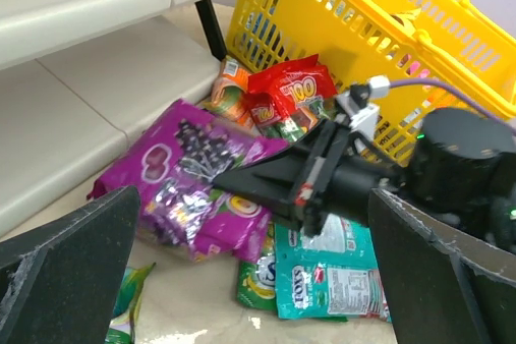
**Looking at the image, how far left or right of the fingertips is the magenta bag at (189, 146)? Answer in a sentence.**
Laterally, the magenta bag at (189, 146) lies away from the gripper tips by 7.0 centimeters left.

**Along the approach axis only, how far from the fingertips to the magenta bag at (189, 146)? Answer in a sentence.**
The along-axis distance from the fingertips to the magenta bag at (189, 146) works out to 15.8 centimeters.

